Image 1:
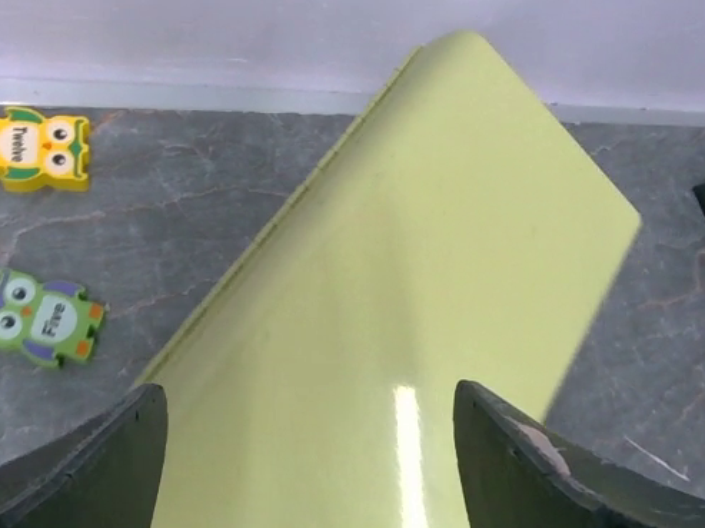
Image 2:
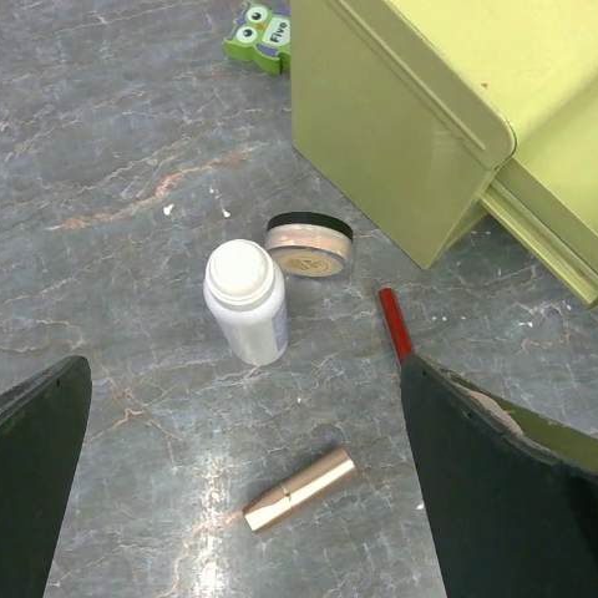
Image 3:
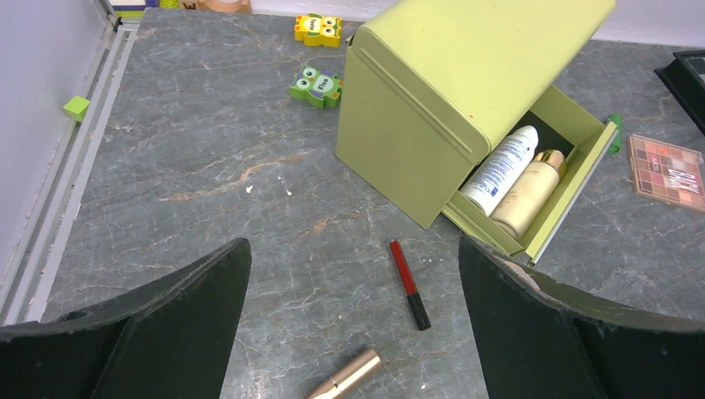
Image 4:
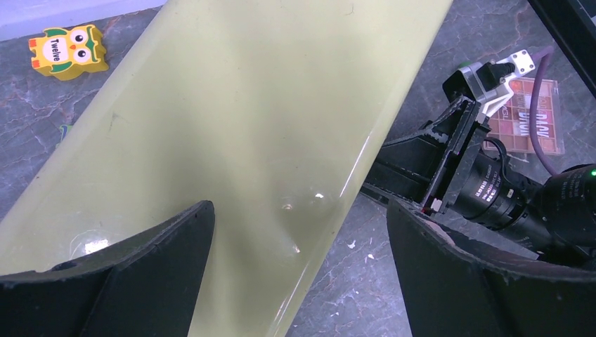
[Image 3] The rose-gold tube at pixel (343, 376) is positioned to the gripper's left.
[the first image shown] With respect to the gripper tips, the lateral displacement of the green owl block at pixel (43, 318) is 167 millimeters to the left.
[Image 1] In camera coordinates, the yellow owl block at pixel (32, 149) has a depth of 409 millimeters.
